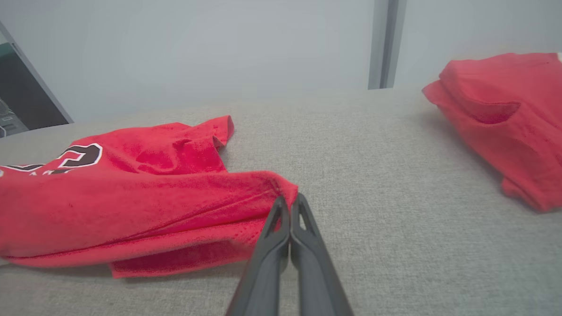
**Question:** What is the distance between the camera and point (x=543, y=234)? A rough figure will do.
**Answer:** roughly 13 centimetres

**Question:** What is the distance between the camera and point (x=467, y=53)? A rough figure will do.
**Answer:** roughly 56 centimetres

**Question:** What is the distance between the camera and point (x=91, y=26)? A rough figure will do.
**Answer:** roughly 61 centimetres

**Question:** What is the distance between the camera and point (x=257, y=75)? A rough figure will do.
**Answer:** roughly 64 centimetres

